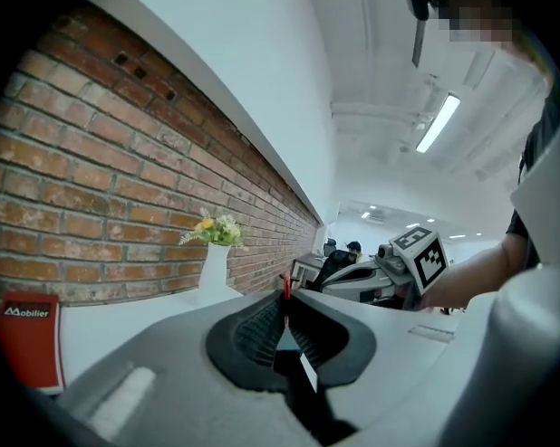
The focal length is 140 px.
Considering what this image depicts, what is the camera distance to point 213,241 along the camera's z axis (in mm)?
421

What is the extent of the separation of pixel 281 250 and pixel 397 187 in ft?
10.111

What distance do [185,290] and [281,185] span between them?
0.885 metres

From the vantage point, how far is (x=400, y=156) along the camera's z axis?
218.4 cm

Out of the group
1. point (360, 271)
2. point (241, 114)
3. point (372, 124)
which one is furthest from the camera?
point (372, 124)

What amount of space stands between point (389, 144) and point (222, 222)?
316.2cm

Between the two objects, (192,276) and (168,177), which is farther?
(192,276)

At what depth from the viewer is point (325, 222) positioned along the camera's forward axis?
2888mm

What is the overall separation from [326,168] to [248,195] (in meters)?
1.506

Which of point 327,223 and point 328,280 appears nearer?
point 328,280

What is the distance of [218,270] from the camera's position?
0.436 m

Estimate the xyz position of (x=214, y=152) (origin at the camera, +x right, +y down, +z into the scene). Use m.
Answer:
(-0.255, -0.276, 0.467)

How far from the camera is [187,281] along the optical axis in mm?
462

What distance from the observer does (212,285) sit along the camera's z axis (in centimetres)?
42.2

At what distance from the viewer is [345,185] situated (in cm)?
290.6

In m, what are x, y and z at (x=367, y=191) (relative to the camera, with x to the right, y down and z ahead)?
(1.959, -0.729, 2.717)

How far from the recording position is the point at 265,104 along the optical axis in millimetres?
442

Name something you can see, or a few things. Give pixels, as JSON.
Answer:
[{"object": "knife", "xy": [285, 286]}]
